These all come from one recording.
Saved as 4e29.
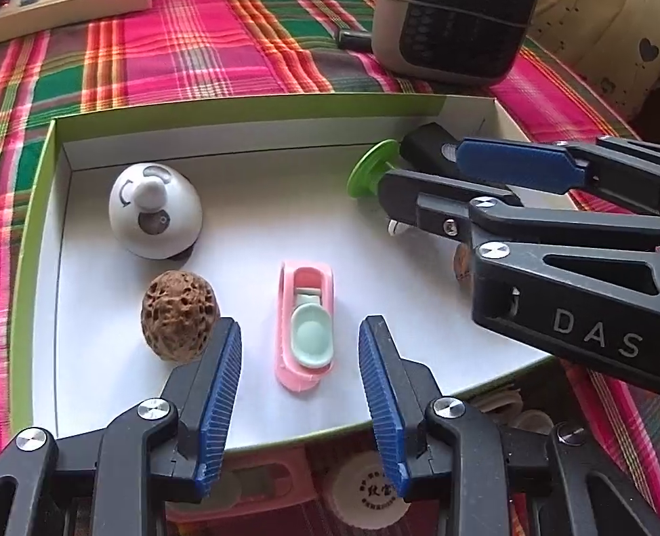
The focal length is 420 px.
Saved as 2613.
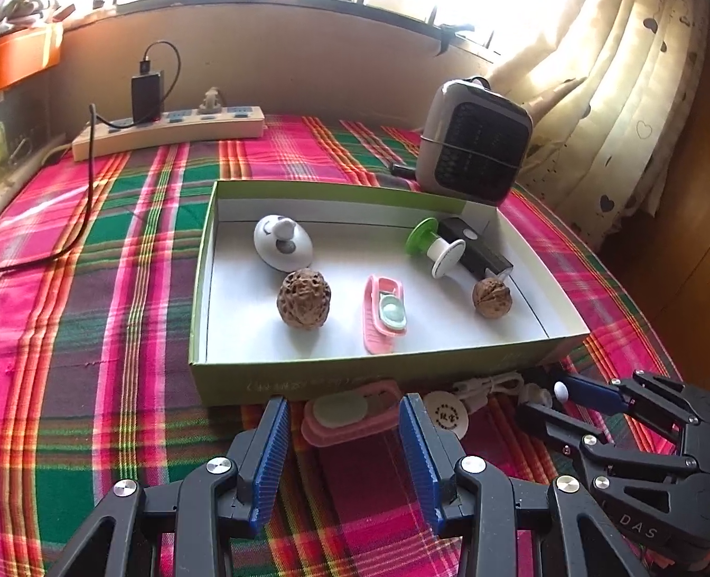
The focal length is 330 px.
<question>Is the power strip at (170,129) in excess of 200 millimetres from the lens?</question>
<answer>Yes</answer>
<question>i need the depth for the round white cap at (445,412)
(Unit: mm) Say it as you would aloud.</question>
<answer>One hundred thirty-six millimetres</answer>
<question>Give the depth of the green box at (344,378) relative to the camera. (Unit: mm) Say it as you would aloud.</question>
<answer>One hundred thirty-one millimetres</answer>
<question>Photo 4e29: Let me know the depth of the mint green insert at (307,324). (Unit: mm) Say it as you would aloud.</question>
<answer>One hundred thirty-six millimetres</answer>
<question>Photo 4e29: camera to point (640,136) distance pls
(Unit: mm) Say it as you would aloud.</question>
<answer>Seven hundred thirty-nine millimetres</answer>
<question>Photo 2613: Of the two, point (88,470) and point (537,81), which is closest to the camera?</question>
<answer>Point (88,470)</answer>
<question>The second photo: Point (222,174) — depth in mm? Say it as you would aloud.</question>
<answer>Two hundred seventy-four millimetres</answer>
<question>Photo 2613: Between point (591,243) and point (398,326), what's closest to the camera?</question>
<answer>Point (398,326)</answer>
